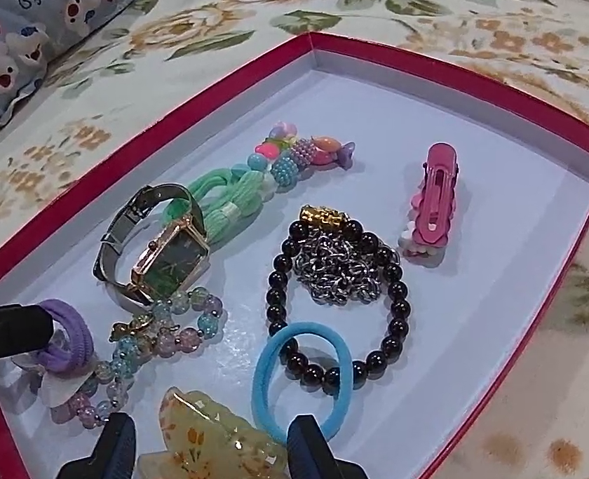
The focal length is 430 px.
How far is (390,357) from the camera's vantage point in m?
0.143

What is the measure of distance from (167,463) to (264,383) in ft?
0.143

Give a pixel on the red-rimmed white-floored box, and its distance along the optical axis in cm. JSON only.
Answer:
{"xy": [496, 270], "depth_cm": 16.4}

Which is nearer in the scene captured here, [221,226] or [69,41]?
[221,226]

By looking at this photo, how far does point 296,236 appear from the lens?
0.178 m

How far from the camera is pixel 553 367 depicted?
136mm

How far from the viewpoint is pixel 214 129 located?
260 millimetres

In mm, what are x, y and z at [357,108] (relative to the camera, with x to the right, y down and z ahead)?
(40, -80, 255)

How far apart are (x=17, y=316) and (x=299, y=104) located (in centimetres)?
20.5

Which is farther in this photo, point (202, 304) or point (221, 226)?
point (221, 226)

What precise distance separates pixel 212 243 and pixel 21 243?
4.26 inches

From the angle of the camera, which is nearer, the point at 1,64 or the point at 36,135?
the point at 36,135

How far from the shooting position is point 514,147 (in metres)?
0.213

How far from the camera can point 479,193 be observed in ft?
0.636

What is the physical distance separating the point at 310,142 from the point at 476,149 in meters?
0.089

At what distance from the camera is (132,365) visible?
155 millimetres

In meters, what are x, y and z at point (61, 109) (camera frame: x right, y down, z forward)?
(-0.243, -0.153, 0.408)

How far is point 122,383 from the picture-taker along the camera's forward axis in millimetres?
150
